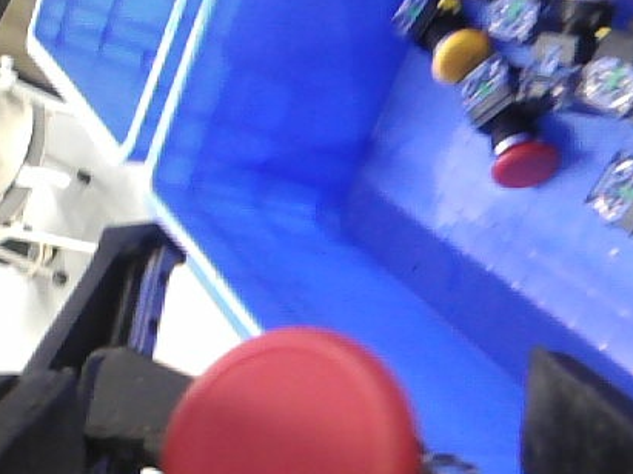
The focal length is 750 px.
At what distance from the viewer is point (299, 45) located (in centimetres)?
50.1

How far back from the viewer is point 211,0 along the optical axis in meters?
0.466

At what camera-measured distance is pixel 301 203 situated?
0.556 meters

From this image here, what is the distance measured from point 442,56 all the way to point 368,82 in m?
0.088

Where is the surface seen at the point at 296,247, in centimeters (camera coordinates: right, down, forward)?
(-1.3, 0.7, 49.8)

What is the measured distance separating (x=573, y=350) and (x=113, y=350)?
28.6 centimetres

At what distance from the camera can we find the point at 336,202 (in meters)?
0.567

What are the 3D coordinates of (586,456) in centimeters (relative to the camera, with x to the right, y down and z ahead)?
(3.4, 2.7, 9.7)

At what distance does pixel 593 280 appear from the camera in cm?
38.7

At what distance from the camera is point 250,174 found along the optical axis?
1.738ft

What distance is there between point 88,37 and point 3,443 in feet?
2.654

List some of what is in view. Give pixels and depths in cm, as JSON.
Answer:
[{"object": "box", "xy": [307, 90], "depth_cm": 51.8}]

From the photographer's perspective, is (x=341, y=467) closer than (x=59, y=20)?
Yes

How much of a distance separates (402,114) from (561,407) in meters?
0.437

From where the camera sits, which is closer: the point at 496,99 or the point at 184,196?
the point at 496,99

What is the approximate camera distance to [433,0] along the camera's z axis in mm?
483

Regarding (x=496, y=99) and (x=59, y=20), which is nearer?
(x=496, y=99)

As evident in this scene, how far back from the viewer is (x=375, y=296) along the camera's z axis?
0.471 metres
